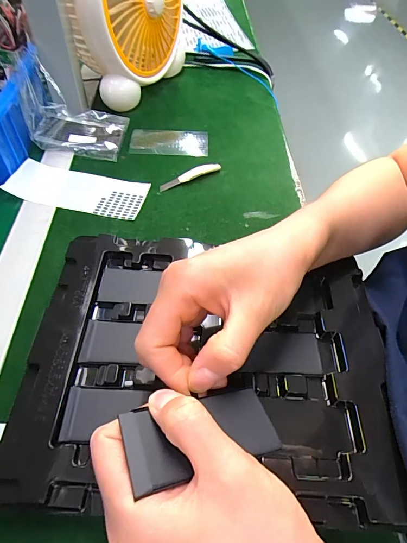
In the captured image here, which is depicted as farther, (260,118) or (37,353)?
(260,118)

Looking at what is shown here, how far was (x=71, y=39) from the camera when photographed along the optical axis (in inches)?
17.91

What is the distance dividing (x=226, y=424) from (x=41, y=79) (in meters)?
0.459

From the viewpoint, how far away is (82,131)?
47.4cm

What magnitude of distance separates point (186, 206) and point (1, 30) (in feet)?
1.075

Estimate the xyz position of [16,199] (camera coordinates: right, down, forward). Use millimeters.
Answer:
(-219, -84, 399)

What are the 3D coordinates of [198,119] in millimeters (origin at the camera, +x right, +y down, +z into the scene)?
(-7, -232, 523)

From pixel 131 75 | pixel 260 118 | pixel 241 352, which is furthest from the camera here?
pixel 260 118

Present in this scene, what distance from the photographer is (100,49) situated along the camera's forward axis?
45.8 cm

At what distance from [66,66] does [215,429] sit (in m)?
0.499

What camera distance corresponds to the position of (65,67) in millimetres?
458

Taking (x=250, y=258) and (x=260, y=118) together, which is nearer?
(x=250, y=258)

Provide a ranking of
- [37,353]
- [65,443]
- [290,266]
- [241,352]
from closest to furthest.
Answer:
[241,352] < [290,266] < [65,443] < [37,353]

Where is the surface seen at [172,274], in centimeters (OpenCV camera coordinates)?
(-1.7, 0.2, 18.7)

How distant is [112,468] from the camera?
15.2 centimetres

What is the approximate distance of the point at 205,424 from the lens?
0.487ft

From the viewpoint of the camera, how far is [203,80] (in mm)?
607

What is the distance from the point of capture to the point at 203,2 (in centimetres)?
79.4

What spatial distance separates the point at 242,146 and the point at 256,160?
0.037 metres

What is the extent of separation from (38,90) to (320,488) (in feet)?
1.676

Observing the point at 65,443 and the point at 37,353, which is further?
the point at 37,353

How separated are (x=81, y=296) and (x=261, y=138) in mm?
367

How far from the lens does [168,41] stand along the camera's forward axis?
548 mm
